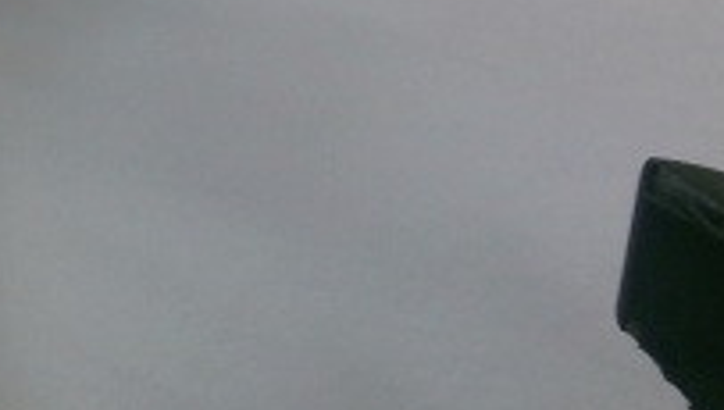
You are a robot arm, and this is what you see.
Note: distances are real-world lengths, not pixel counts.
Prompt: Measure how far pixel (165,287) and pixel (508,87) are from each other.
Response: 107 mm

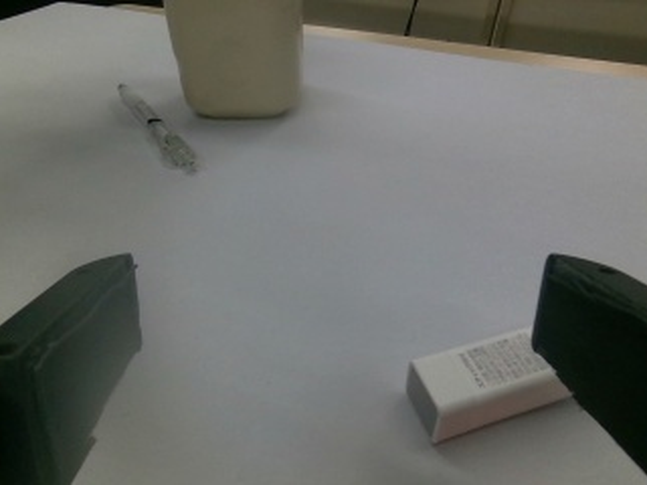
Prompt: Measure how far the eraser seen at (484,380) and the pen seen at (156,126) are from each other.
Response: 249 mm

